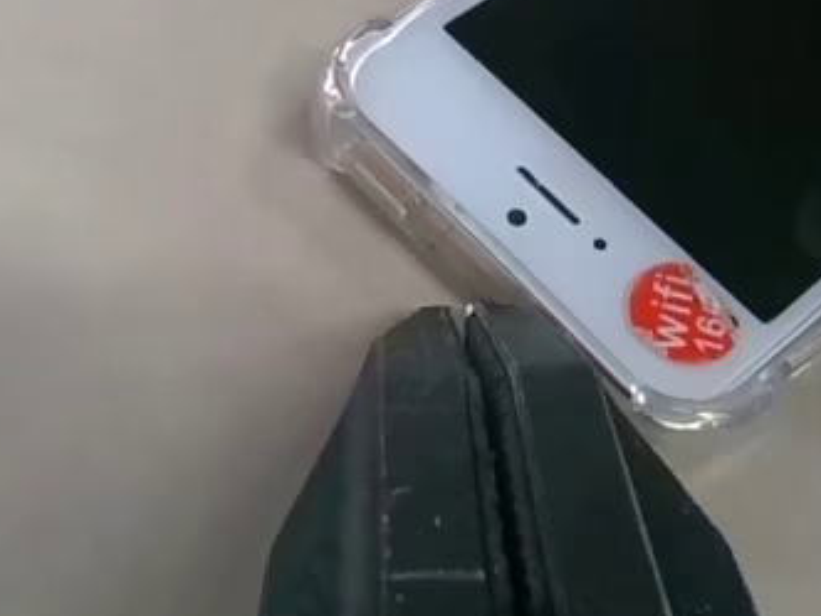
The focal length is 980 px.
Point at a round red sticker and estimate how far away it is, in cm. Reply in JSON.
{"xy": [676, 315], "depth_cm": 10.1}
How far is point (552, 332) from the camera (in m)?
0.082
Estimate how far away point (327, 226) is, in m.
0.110
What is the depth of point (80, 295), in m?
0.101
